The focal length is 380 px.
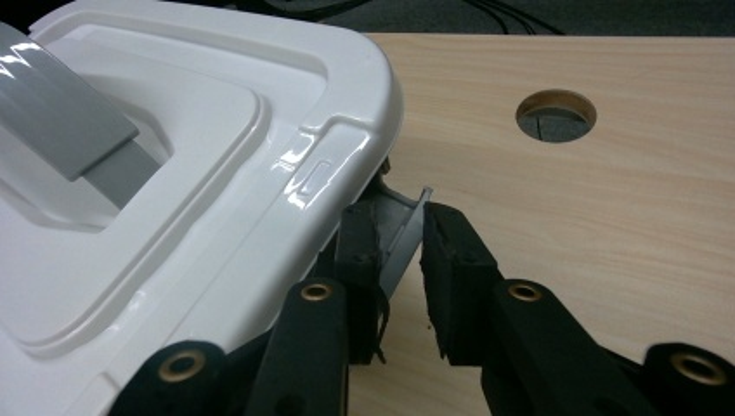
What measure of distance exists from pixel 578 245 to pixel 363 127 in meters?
0.166

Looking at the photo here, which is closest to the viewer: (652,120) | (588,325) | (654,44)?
(588,325)

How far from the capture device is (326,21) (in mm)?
1552

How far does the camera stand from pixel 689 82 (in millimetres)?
243

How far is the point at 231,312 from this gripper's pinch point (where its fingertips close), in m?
0.052

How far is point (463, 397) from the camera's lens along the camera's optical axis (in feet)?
0.598

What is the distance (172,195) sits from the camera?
0.102m

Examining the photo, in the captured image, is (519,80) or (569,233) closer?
(569,233)

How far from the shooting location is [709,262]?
0.186m

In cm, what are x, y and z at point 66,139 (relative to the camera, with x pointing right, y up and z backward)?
(-10.0, 2.3, -12.4)

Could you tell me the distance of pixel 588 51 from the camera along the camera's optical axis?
0.917ft

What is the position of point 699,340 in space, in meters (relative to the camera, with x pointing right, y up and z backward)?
(0.152, -0.060, -0.170)

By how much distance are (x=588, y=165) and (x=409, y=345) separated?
15.4 cm

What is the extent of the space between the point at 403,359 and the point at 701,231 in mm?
169

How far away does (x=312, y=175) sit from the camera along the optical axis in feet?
0.305

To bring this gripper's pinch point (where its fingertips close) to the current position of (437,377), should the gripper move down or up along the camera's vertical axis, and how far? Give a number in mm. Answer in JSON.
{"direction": "down", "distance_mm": 77}

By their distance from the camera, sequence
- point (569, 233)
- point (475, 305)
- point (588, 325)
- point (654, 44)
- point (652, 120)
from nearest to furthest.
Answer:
point (475, 305)
point (588, 325)
point (569, 233)
point (652, 120)
point (654, 44)

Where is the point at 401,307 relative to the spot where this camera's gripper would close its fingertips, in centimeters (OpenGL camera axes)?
(1.1, -4.8, -10.1)

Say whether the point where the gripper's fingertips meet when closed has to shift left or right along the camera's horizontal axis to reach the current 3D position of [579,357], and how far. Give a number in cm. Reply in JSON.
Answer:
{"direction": "right", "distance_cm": 2.2}

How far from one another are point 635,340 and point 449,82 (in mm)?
214

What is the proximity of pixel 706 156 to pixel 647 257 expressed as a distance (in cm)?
7.6

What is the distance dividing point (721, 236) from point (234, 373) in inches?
9.48

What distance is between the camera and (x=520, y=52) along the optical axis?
296 millimetres

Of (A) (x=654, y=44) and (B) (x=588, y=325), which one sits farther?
(A) (x=654, y=44)

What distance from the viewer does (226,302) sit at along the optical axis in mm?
79

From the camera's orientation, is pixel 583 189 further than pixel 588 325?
Yes

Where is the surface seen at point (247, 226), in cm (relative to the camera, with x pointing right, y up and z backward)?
(-2.8, -0.4, -8.9)
